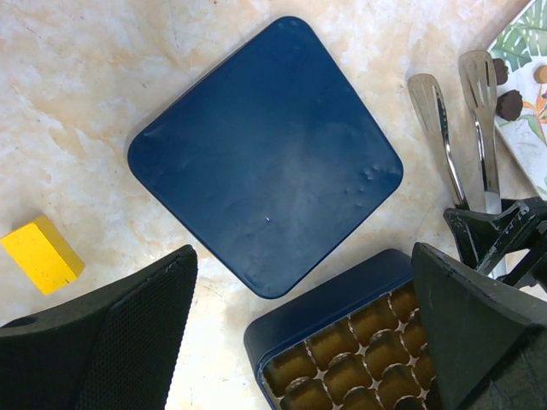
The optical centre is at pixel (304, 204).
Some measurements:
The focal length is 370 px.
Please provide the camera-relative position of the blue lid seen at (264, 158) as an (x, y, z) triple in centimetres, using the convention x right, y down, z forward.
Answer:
(-3.4, -3.9, 31.2)
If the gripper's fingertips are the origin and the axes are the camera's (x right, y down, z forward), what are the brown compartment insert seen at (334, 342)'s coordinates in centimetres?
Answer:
(2.7, 10.2, 17.7)
